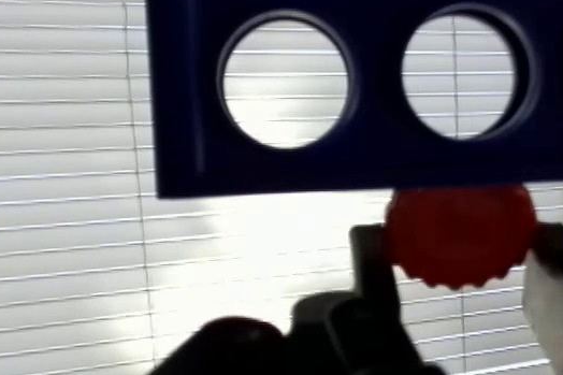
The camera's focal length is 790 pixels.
[INFO] the red disc length: 29 mm.
[INFO] the red disc near (459,224) / the blue upright rack near (367,164) distance: 22 mm.
[INFO] the red disc depth value: 153 mm.
[INFO] true width of the red disc: 20 mm.
[INFO] depth to the blue upright rack: 147 mm.
